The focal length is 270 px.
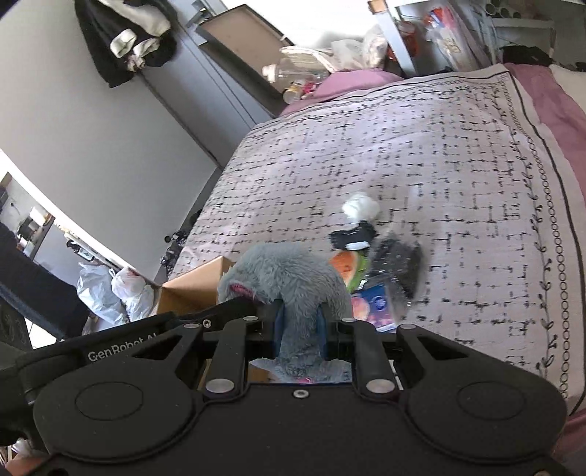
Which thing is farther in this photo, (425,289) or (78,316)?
(78,316)

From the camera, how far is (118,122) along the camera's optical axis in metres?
1.20

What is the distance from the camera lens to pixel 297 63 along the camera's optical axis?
80.5cm

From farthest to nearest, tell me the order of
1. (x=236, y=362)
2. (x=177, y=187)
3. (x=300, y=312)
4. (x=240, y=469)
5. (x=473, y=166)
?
(x=177, y=187) > (x=473, y=166) > (x=300, y=312) > (x=236, y=362) > (x=240, y=469)

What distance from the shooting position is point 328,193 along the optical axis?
464 mm

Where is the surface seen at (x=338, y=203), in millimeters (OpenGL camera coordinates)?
(60, 60, -430)

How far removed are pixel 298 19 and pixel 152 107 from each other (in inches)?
41.47

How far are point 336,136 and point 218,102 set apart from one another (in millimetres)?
1131

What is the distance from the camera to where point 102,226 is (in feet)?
3.83

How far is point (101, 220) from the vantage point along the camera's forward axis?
1164 mm

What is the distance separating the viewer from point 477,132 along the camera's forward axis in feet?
1.19

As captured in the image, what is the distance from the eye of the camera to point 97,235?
114.5 centimetres

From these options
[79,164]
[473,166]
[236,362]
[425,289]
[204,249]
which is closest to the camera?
[236,362]

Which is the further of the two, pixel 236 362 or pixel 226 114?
pixel 226 114

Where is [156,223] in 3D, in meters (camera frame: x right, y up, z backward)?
(-0.851, 0.107, -1.461)

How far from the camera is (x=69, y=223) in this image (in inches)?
41.81

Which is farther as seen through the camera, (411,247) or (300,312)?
(411,247)

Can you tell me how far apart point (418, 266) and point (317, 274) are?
19.2 cm

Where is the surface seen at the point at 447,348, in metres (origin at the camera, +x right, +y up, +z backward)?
(0.045, -0.033, -0.070)

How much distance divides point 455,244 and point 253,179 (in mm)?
470

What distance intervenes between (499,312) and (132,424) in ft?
1.01

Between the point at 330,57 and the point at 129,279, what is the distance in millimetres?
1444

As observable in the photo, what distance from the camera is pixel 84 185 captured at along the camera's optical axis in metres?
1.07
